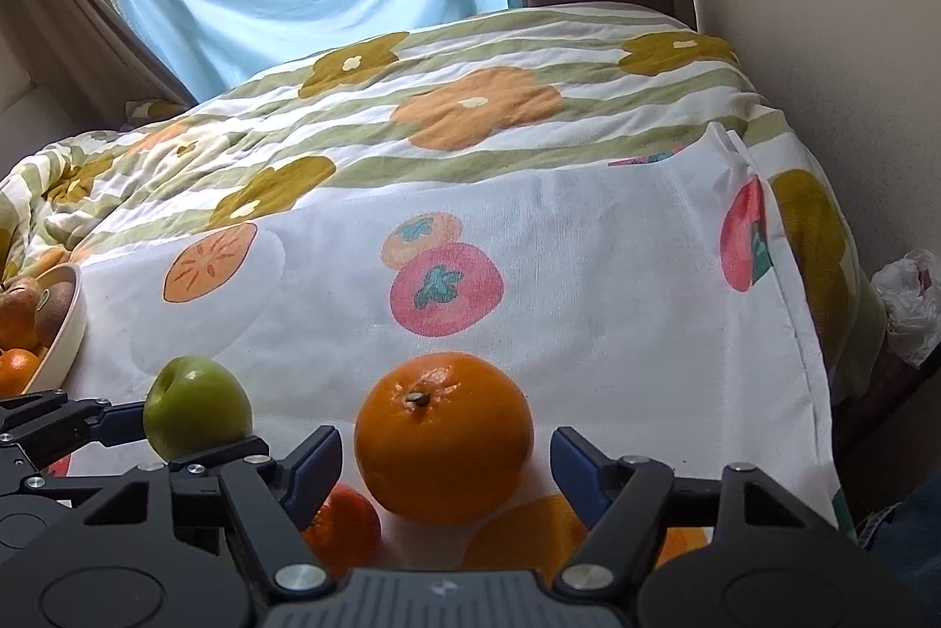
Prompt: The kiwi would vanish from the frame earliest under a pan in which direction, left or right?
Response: Right.

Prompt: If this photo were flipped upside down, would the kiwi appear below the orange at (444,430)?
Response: Yes.

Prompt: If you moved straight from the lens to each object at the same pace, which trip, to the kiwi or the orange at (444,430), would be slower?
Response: The kiwi.

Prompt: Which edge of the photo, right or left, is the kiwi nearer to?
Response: Left.

